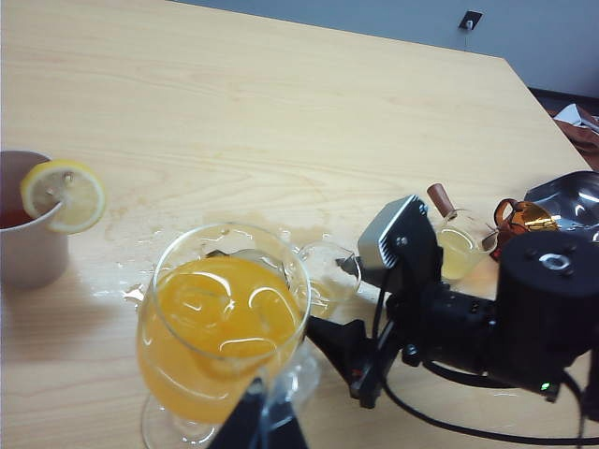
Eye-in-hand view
Along the tool axis, the cup seen at 34,252 sits beyond the tool tip by 19 centimetres.
In the left-right direction, the orange juice seen at 231,313 is displaced from the claw by 3 centimetres left.
Relative to the gripper, the cup seen at 34,252 is on the left.
The orange juice seen at 231,313 sits 20 centimetres from the camera.
In the photo, the lemon slice seen at 57,181 is found to the left of the gripper.
To be level with the lemon slice seen at 57,181, the gripper must still advance 21 centimetres.
